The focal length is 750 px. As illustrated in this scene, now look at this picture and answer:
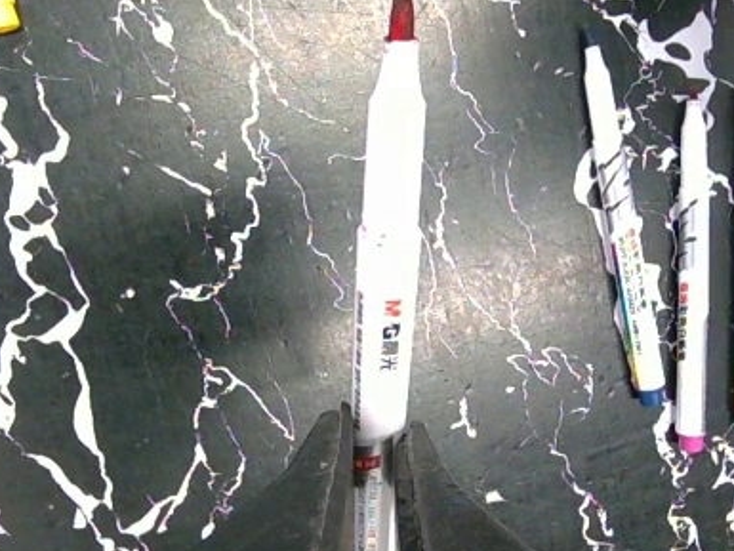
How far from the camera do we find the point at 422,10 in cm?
24.3

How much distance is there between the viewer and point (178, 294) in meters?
0.248

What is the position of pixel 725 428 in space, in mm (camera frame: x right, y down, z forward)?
(141, 60, 286)

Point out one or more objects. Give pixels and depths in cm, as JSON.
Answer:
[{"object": "red pen", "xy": [386, 275], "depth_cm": 12.1}]

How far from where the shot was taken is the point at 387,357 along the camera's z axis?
128mm

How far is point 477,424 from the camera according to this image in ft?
0.888

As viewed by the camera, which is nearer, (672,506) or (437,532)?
(437,532)

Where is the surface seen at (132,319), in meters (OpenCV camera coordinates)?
(-0.077, 0.015, 0.247)

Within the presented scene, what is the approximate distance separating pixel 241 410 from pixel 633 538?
0.538 ft

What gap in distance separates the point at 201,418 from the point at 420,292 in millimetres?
87

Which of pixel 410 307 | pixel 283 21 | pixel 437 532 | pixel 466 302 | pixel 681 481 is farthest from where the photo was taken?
pixel 681 481

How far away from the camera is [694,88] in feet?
0.854

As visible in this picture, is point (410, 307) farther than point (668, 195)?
No

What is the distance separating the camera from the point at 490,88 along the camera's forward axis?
251 millimetres

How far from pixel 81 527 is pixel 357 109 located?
0.562 feet

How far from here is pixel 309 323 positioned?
25.6 centimetres

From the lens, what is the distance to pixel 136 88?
0.773ft

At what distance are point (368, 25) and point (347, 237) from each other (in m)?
0.067
